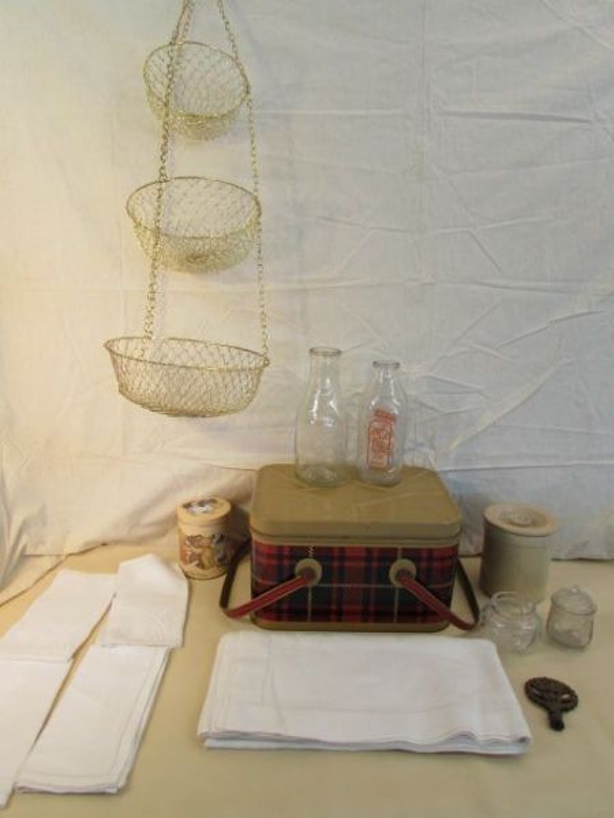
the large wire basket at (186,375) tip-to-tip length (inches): 10
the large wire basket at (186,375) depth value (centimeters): 129
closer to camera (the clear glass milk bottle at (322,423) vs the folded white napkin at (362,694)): folded white napkin
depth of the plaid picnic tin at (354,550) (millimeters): 1186
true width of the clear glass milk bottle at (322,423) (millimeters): 90
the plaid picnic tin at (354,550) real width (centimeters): 33
